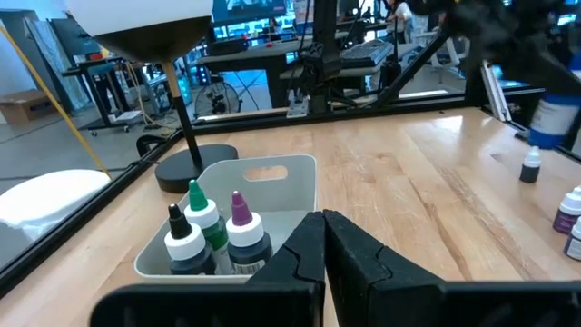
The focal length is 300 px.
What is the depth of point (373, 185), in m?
0.43
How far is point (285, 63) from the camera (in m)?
1.08
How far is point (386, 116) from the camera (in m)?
0.69
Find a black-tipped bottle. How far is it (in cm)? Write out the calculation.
Location: (188, 246)
Endpoints: (182, 213), (194, 274)
Size in the image = sqrt((194 - 182)**2 + (274 - 213)**2) = 62 px
Actual size ~ 4.7 cm
Depth = focal length * actual size / size in the image = 300 * 4.7 / 62 = 22.7 cm
